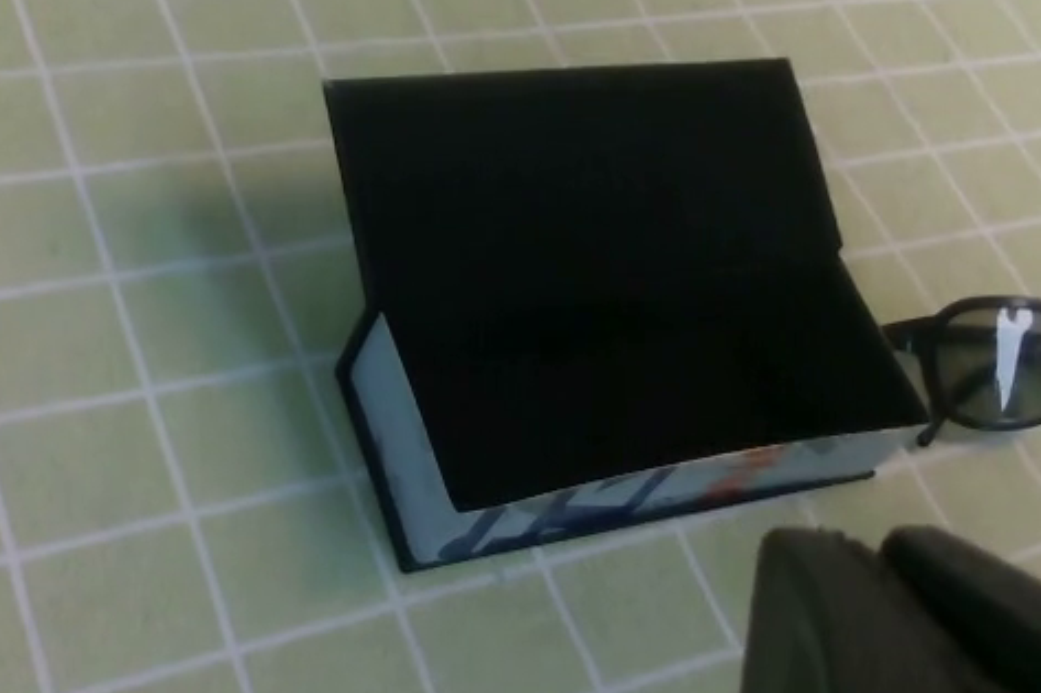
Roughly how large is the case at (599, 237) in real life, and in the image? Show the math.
Actual size ≈ 13.5 cm
Edges: (564, 69), (657, 517)
Size in pixels = √((657 - 564)² + (517 - 69)²) = 458 px
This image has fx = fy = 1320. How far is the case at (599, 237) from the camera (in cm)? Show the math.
Distance from the camera = focal length · actual size / size in pixels = 1320 · 13.5 / 458 = 38.9 cm
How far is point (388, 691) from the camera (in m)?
0.34
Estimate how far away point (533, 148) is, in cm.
38.5
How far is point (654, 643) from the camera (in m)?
0.37
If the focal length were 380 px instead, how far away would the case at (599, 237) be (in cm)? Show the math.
Distance from the camera = focal length · actual size / size in pixels = 380 · 13.5 / 458 = 11.2 cm
